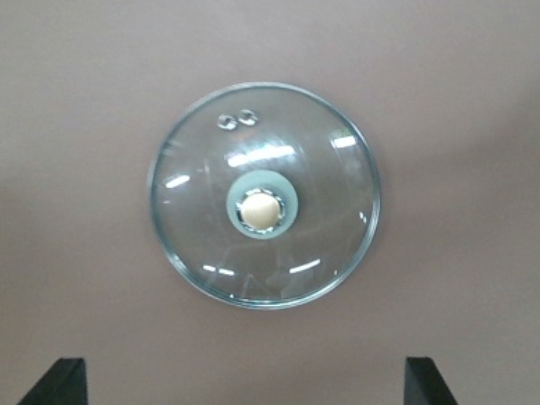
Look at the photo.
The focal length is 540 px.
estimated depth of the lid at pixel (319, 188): 55.8 cm
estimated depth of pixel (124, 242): 57.7 cm
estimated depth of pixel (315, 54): 52.8 cm
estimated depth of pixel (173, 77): 53.6 cm
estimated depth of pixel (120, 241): 57.7 cm
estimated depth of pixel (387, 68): 52.9 cm
